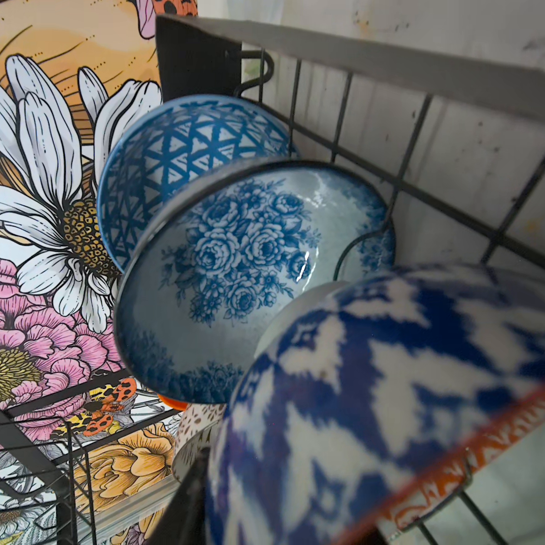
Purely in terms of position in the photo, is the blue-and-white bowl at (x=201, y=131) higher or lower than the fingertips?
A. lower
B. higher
B

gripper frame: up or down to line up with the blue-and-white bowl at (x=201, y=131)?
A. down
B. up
B

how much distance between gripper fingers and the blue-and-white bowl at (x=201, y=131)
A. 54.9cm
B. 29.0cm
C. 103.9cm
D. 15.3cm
D

